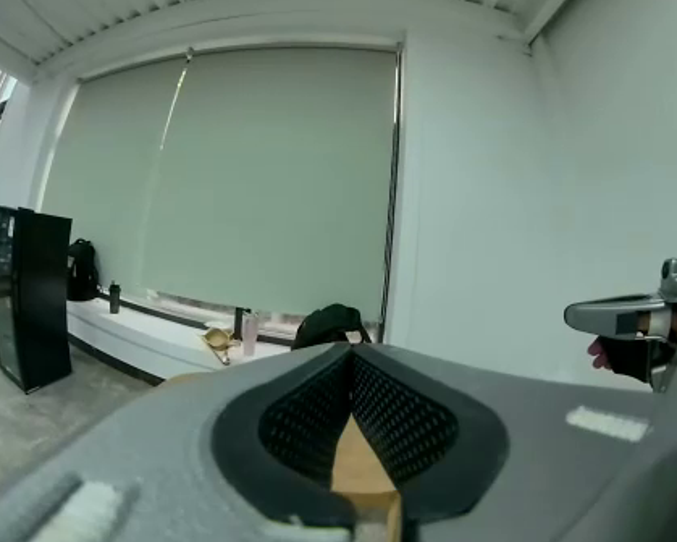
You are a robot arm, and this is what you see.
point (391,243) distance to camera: 1.42 m.
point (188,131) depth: 1.43 m.
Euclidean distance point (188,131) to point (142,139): 0.45 m.
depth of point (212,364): 1.33 m.
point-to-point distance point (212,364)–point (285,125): 1.55 m.
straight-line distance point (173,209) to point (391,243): 1.48 m.
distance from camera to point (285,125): 1.40 m.
